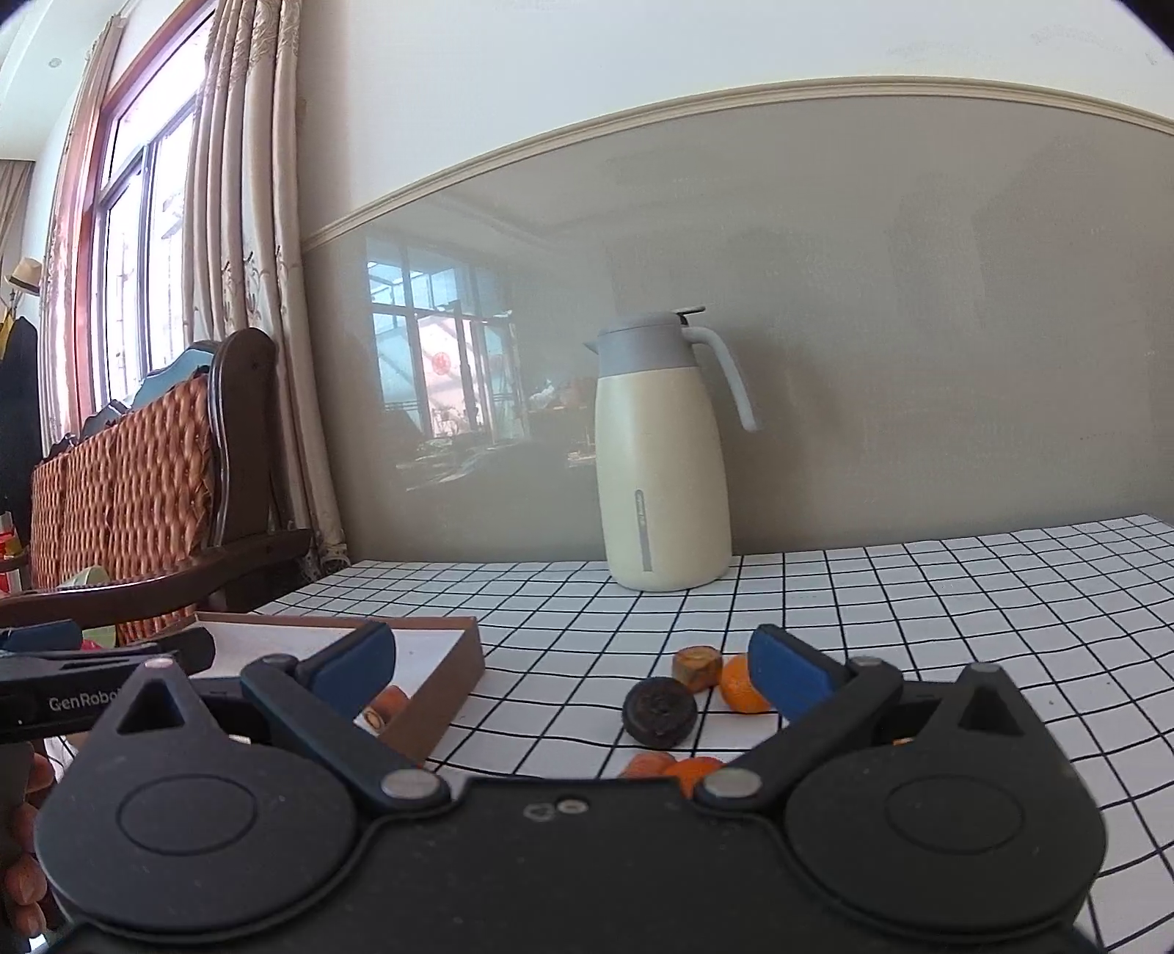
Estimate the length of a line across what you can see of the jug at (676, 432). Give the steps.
Real size ≈ 27.0 cm
Endpoints: (666, 311), (689, 587)
Size in pixels = √((689 − 666)² + (587 − 311)²) = 277 px
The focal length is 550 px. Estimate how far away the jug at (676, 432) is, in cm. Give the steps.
Distance = focal length × real size ÷ size in pixels = 550 × 27.0 ÷ 277 = 53.6 cm
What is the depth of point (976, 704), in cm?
6.9
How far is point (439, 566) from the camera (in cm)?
73.1
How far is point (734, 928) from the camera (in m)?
0.036
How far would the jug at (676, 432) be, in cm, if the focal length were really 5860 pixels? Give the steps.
Distance = focal length × real size ÷ size in pixels = 5860 × 27.0 ÷ 277 = 571.2 cm
